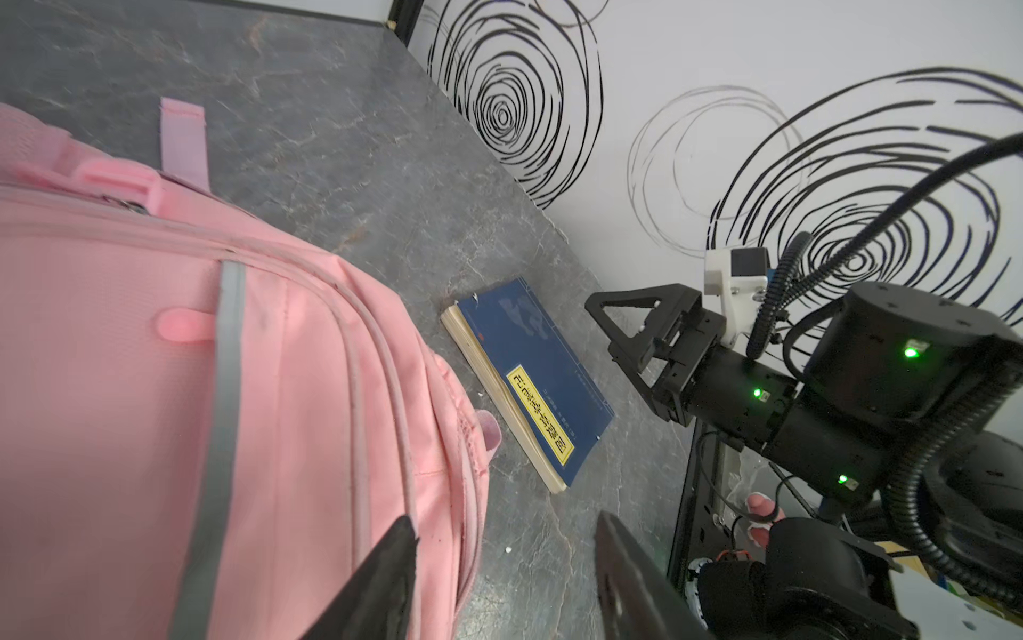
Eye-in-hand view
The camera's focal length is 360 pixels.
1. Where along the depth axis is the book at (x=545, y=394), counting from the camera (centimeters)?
The camera is 35.3 cm from the book at (x=545, y=394).
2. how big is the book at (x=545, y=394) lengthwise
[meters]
Around 0.183 m, longest side.
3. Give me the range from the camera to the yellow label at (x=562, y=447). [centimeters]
That's 33.1 cm.
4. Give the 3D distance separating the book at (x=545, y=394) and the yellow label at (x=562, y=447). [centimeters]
About 5.0 cm, straight-line.
